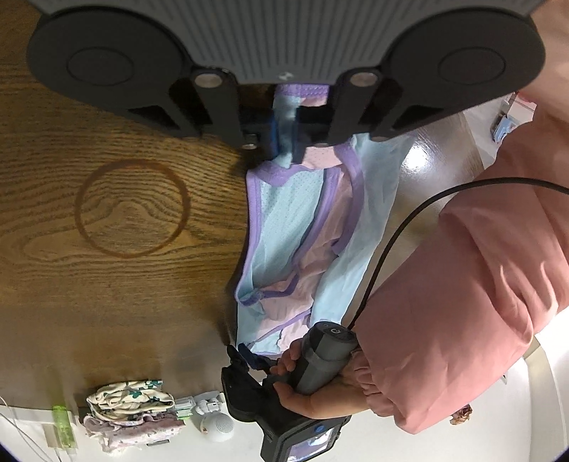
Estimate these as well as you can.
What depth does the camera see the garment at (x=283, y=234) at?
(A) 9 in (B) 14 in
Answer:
A
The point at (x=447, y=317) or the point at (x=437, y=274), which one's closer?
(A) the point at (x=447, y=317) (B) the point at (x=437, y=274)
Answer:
A
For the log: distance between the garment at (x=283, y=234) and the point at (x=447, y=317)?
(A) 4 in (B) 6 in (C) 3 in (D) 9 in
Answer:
B
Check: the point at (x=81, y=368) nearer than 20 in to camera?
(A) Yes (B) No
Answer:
A
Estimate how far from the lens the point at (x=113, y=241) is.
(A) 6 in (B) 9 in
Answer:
A
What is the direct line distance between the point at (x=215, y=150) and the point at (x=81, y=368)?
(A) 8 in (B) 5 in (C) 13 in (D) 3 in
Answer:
C
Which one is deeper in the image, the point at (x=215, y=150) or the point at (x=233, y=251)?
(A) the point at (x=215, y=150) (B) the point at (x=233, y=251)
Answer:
B
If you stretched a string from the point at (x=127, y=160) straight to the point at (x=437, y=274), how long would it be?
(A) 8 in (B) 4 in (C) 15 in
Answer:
A
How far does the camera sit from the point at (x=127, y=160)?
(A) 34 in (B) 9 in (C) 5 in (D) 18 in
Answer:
C
